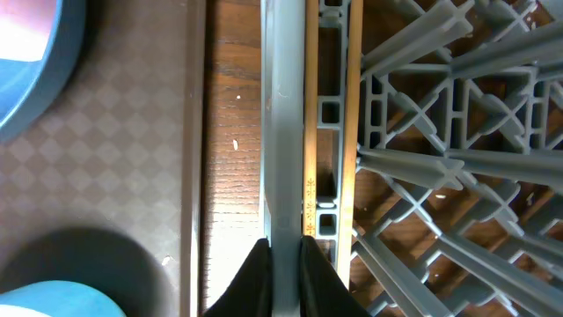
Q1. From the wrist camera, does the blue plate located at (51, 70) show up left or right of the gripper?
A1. left

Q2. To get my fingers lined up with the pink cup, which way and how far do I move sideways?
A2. left: 0.145 meters

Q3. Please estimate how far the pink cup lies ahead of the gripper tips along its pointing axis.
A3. approximately 0.109 meters

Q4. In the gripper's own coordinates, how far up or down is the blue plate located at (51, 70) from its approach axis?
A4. up: 0.053 meters

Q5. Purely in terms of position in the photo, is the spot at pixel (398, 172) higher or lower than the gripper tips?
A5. higher

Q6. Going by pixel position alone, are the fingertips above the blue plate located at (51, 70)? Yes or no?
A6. no

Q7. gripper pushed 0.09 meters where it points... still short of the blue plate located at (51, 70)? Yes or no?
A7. no

